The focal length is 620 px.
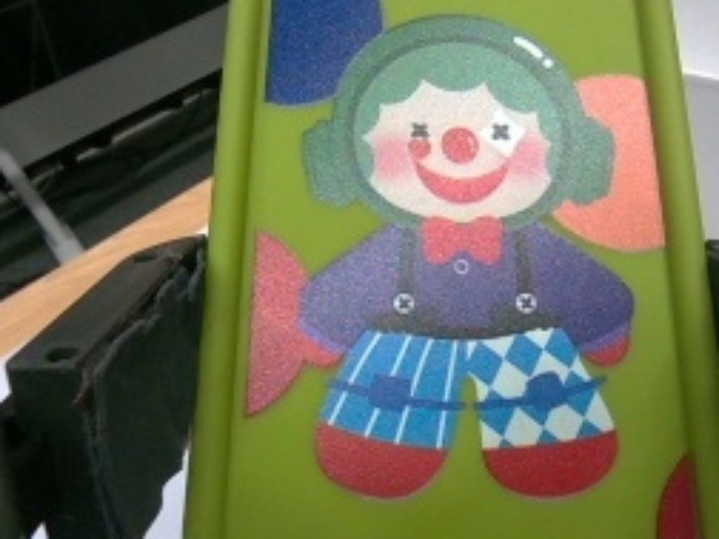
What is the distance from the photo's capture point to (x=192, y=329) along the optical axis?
8.3 cm

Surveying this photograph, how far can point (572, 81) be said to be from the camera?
0.091m

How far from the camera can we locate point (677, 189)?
0.276 feet

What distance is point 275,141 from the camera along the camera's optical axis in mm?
92

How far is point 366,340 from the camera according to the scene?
84 millimetres

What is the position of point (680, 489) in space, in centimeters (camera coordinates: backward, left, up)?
(-8.0, -4.3, -2.9)

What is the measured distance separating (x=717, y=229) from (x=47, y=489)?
30.0 centimetres

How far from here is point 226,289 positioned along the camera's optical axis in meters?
0.086

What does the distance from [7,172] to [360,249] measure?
1694mm

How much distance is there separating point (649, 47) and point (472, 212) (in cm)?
3.8

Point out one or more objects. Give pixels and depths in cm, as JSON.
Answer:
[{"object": "phone", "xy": [460, 289], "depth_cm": 8.5}]

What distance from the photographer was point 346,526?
0.079m

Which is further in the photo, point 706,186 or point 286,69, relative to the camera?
point 706,186

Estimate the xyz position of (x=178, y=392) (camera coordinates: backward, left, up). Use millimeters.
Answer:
(-79, 23, -15)

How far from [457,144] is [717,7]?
0.992 feet

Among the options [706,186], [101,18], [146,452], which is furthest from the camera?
[101,18]

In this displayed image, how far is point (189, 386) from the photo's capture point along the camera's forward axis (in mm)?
81

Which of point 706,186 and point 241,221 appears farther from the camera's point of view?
point 706,186
